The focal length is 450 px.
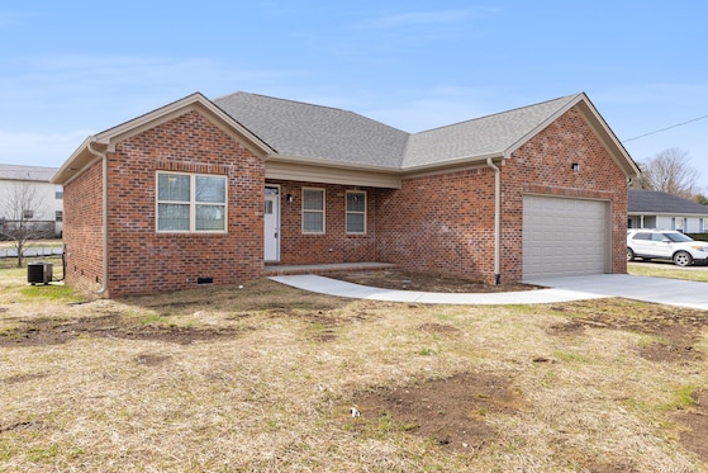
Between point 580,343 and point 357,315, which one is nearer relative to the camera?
point 580,343

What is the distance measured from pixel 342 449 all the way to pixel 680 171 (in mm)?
74029

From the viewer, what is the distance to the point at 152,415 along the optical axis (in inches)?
153

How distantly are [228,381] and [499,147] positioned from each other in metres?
10.4

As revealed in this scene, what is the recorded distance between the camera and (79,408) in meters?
3.99

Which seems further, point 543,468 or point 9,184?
point 9,184

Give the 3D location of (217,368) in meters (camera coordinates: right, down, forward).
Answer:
(-1.57, 1.51, 5.22)

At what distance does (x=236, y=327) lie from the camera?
7.36 m

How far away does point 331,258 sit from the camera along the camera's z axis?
1580 centimetres

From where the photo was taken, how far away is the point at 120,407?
13.2ft

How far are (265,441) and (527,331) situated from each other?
5.08m

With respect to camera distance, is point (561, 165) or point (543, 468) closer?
point (543, 468)

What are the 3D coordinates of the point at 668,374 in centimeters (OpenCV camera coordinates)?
(359, 158, 522)

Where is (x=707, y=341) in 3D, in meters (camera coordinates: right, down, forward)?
(5.25, 1.56, 6.79)

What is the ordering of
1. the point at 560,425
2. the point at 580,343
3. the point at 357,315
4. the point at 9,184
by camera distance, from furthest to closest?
the point at 9,184
the point at 357,315
the point at 580,343
the point at 560,425

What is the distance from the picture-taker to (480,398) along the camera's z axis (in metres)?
4.40

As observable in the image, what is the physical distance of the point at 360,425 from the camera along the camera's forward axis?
3.75m

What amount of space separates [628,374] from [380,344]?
9.75ft

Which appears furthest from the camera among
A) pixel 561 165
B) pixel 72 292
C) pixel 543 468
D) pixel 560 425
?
pixel 561 165

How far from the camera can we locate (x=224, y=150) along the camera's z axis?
1164 cm

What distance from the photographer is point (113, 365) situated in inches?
208

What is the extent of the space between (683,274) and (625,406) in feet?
51.4

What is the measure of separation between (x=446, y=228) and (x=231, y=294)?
6.88m
